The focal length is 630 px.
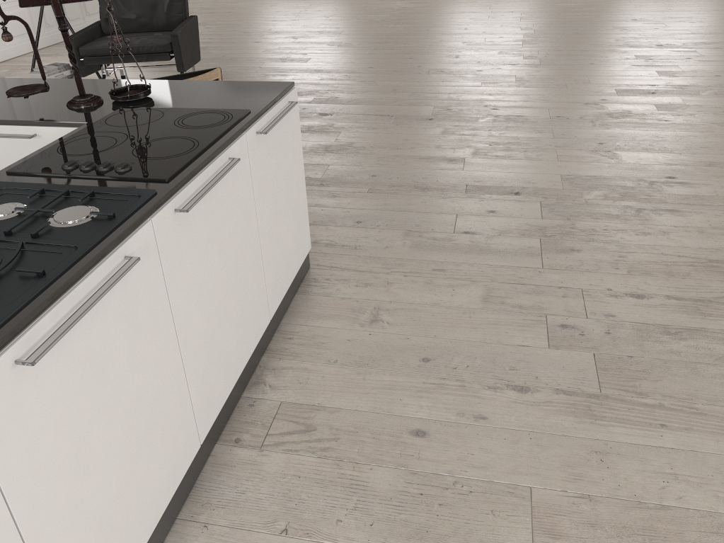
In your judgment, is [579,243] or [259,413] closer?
[259,413]

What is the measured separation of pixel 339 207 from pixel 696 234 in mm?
1840

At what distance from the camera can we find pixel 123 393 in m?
1.48

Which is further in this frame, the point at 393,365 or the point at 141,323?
the point at 393,365

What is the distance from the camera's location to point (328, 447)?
203 centimetres

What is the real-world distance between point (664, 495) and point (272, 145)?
1.69 m

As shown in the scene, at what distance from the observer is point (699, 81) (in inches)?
211

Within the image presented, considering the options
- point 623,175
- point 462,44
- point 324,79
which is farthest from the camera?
point 462,44

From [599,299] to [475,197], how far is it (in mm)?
1101

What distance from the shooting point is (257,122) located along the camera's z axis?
2.14 m

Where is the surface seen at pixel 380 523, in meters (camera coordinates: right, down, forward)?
(0.05, 0.70, 1.80)

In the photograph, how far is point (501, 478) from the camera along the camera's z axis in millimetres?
1904

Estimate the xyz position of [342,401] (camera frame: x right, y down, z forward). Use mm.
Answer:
(-66, 445, 2207)

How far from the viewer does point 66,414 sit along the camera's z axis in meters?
1.28

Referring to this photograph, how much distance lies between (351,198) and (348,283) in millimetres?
903

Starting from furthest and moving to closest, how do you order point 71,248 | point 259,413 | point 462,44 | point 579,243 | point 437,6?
point 437,6, point 462,44, point 579,243, point 259,413, point 71,248

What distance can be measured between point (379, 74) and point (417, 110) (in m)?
1.25

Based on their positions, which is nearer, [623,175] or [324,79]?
[623,175]

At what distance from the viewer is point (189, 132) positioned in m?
2.00

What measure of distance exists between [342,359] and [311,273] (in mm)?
645

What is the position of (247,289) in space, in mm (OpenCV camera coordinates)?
(-398, 60, 2182)

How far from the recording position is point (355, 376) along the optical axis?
7.58ft

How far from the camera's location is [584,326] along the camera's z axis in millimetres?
2506
